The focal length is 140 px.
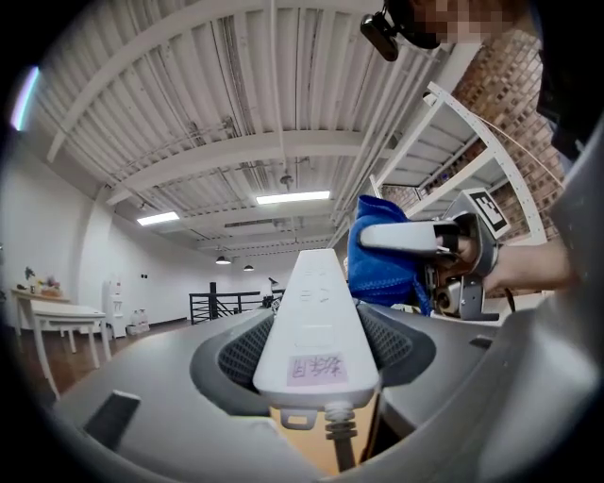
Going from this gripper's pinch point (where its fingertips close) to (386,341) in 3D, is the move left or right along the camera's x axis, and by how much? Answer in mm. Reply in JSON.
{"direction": "right", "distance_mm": 37}

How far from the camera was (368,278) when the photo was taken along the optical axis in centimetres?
11.8

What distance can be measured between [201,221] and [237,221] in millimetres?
987

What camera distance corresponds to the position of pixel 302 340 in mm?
74

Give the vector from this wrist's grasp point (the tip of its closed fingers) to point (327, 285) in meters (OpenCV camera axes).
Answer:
(0.008, -0.012, 0.011)

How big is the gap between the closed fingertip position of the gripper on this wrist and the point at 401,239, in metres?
0.089

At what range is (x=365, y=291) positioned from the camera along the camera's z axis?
0.118 m

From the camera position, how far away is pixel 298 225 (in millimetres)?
4218

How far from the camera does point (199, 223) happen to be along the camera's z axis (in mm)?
2990

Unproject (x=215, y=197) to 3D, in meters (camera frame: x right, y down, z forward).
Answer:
(-2.011, -0.870, 2.654)

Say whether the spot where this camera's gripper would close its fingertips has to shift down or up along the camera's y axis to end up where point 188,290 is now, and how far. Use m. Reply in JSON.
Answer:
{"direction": "down", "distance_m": 1.488}

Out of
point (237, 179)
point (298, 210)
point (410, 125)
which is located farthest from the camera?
point (298, 210)

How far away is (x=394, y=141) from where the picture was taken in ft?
5.541

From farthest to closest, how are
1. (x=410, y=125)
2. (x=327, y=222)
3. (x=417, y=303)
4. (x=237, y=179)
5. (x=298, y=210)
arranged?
1. (x=327, y=222)
2. (x=298, y=210)
3. (x=237, y=179)
4. (x=410, y=125)
5. (x=417, y=303)

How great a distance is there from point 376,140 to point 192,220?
417.3 centimetres

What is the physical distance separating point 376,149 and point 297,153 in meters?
1.048

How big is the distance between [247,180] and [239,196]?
0.569m

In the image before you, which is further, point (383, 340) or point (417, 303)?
point (417, 303)

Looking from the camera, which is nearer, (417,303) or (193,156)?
(417,303)

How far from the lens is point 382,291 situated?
0.377ft

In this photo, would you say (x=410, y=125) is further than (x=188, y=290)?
No

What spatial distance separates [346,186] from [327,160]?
60.9 centimetres

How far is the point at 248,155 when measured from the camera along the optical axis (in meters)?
1.559

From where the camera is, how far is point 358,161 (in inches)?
71.54

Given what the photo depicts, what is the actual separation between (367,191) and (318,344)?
280.3cm

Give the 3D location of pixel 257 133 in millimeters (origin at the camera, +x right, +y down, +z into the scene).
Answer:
(-695, -1382, 1562)

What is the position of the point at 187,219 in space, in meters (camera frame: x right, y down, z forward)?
(-3.113, -0.483, 2.948)
